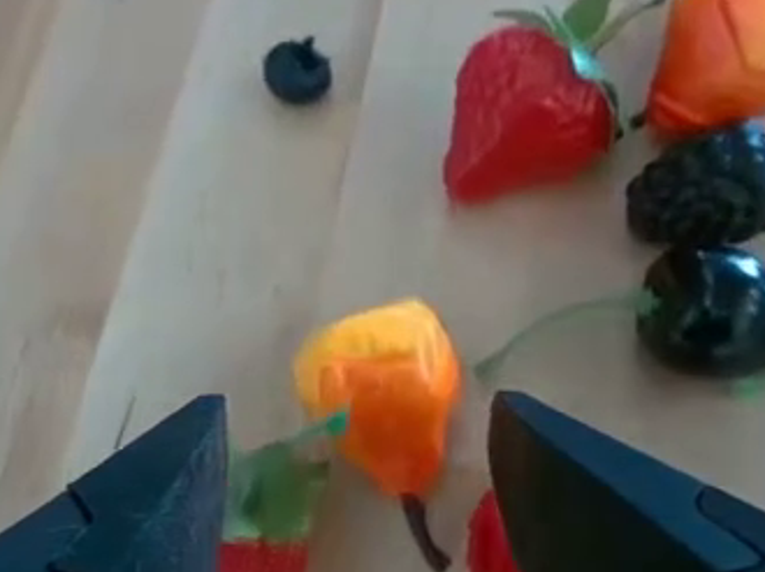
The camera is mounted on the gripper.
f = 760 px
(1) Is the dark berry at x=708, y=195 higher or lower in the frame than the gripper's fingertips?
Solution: The dark berry at x=708, y=195 is higher in the frame.
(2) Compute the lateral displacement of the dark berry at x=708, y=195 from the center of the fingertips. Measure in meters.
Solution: The TCP must translate sideways to align with the dark berry at x=708, y=195, by 0.062 m to the right.
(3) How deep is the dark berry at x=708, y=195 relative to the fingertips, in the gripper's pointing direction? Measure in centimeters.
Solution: Looking down the gripper's axis, the fingertips are behind the dark berry at x=708, y=195 by 3.7 cm.
